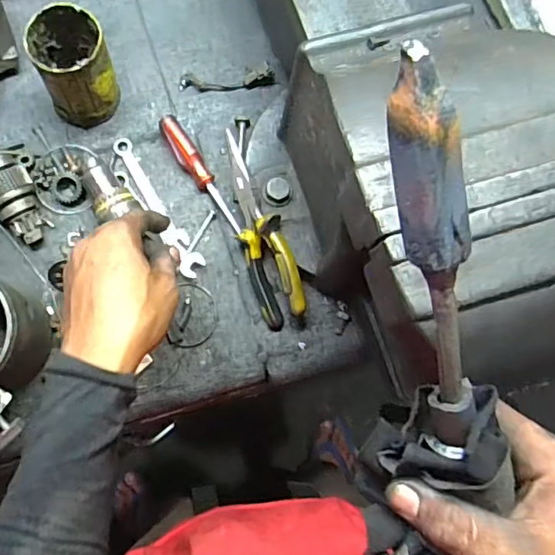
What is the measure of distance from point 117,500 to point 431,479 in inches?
44.59

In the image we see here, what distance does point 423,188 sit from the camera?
0.207m

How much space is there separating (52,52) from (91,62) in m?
0.086

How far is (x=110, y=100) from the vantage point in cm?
56.0

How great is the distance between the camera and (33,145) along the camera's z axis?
1.877ft

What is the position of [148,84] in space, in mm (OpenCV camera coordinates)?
(-157, -229, 611)

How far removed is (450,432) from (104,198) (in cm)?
39.7

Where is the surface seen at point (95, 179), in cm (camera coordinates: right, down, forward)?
(-19.4, -10.4, 54.1)

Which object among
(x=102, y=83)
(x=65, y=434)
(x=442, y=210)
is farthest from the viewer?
(x=102, y=83)

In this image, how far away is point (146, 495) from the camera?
1275 millimetres

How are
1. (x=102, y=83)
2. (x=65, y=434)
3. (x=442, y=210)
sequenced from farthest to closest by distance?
(x=102, y=83) → (x=65, y=434) → (x=442, y=210)

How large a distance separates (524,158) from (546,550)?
0.681ft

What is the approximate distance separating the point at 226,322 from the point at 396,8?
0.339m

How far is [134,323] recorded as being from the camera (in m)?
0.349

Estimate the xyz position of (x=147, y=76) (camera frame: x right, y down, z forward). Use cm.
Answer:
(-15.9, -23.9, 61.3)

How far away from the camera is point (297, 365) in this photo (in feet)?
1.869

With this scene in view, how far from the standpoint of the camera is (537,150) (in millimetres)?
342

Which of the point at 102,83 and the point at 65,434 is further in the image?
the point at 102,83

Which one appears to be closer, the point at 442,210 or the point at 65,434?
the point at 442,210

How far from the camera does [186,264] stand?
0.560 m

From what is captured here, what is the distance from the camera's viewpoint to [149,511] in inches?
50.07

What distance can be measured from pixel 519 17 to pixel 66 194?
0.567 m

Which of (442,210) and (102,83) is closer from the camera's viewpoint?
(442,210)
